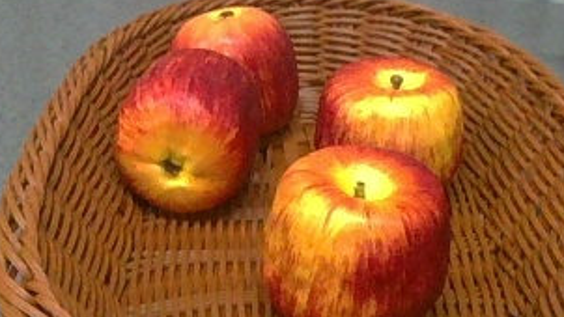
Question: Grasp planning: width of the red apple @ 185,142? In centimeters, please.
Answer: 6.3

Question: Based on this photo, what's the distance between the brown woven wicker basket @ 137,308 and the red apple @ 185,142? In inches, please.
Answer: 2.8

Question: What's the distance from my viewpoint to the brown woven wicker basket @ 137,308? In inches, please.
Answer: 11.6

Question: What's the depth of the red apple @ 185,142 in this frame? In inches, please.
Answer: 12.6

